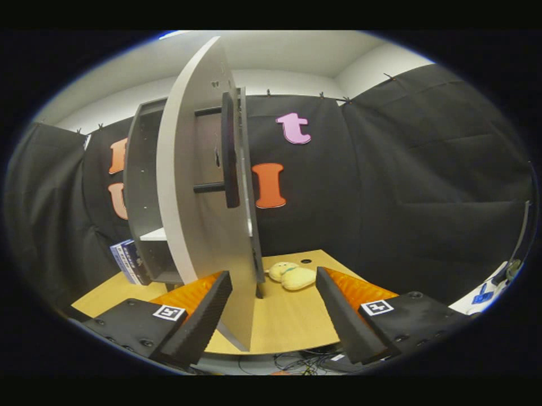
the pale shelf at (154, 234) further from lens than the small pale-yellow plush toy at (292, 276)
Return a boolean.
false
Say which is more distant from the camera: pixel (266, 141) or the wooden table at (288, 321).
pixel (266, 141)
quick q: pixel (318, 154) under 2200 mm from the cam? Return a boolean.
true
